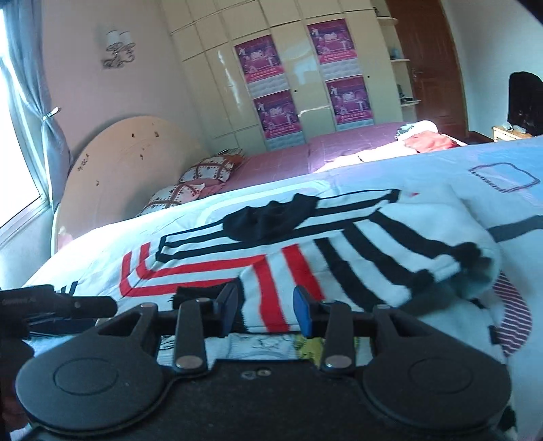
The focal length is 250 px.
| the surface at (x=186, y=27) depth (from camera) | 1.852m |
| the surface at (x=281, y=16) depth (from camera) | 1.733m |
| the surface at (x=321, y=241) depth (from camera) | 0.283m |
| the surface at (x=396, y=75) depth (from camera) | 2.149m |
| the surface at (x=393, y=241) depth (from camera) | 0.228m |
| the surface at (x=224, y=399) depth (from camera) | 0.046m |
